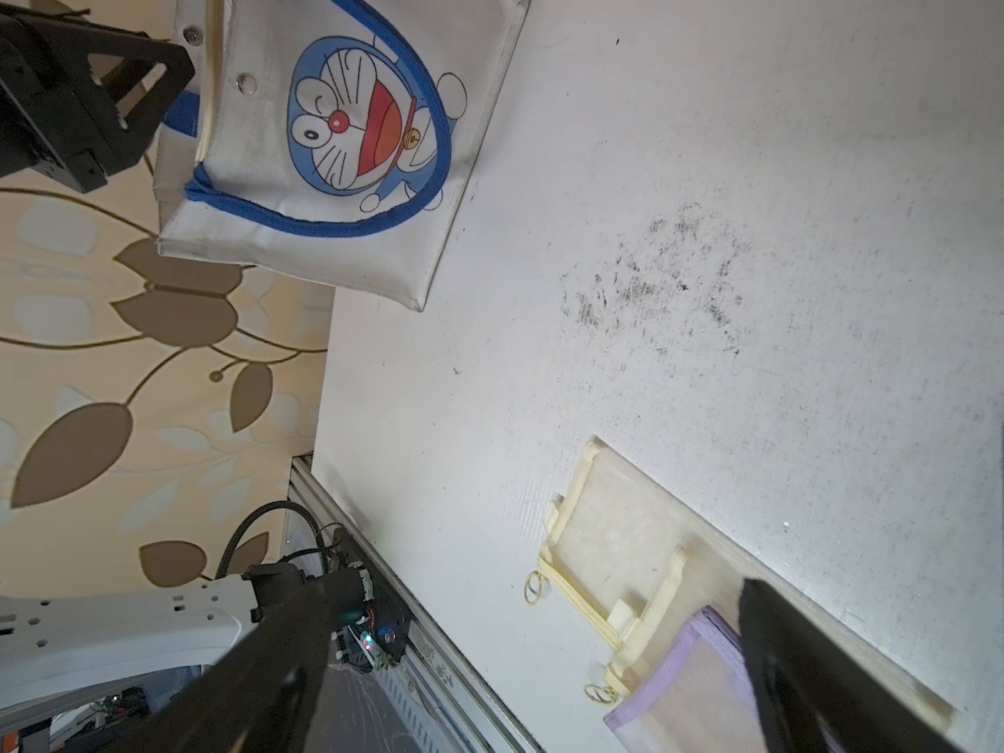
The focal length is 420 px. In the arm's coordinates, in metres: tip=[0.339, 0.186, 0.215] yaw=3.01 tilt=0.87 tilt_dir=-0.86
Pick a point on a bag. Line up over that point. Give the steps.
Bag: at (473, 150)
Going straight down, the gripper lands at: (760, 483)
Error right in the image ~ -0.262 m
Error up in the image ~ 0.289 m
Image right, in the arm's axes = (cos(yaw), sin(yaw)) = (cos(3.01), sin(3.01)) = (-0.991, 0.131)
Image up, in the arm's axes = (-sin(yaw), cos(yaw)) = (-0.131, -0.991)
Move = error right * image right + error up * image up = -0.262 * (-0.991, 0.131) + 0.289 * (-0.131, -0.991) = (0.222, -0.321) m
New position = tip + move = (0.339, 0.186) + (0.222, -0.321) = (0.561, -0.135) m
Length of the move = sqrt(0.222**2 + (-0.321)**2) = 0.390 m
Lined up before the move (within 0.02 m)? 0.390 >= 0.02, so no
